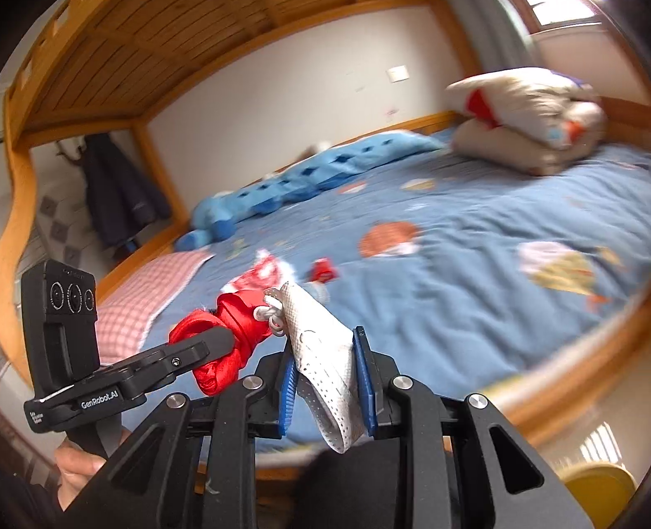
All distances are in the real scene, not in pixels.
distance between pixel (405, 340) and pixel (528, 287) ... 7 inches
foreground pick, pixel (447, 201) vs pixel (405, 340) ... pixel (405, 340)
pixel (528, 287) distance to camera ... 10 inches
